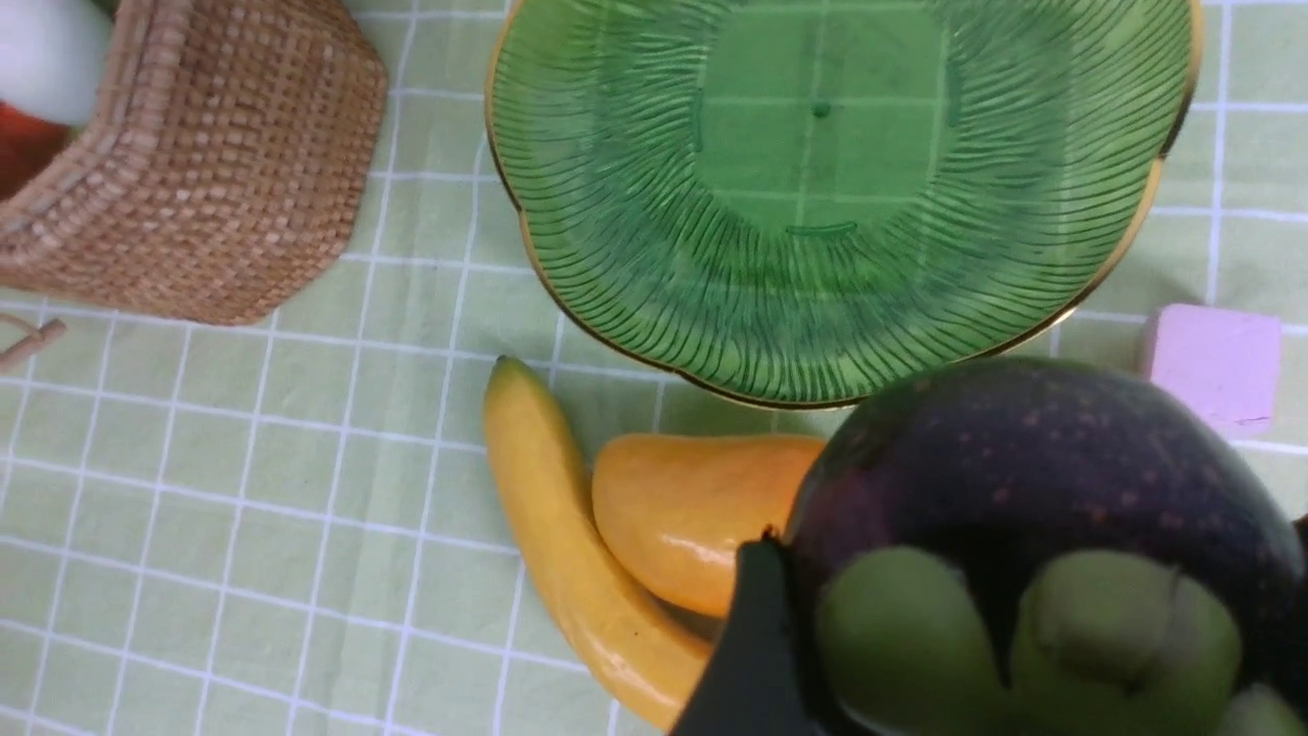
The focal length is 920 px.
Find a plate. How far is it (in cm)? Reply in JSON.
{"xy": [833, 182], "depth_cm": 37.3}
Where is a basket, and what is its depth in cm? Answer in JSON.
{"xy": [184, 218], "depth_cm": 35.7}
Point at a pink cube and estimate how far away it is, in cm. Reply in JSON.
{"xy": [1210, 356], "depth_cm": 28.9}
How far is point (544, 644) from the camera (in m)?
0.379
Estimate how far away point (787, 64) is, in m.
0.387
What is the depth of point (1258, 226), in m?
0.323
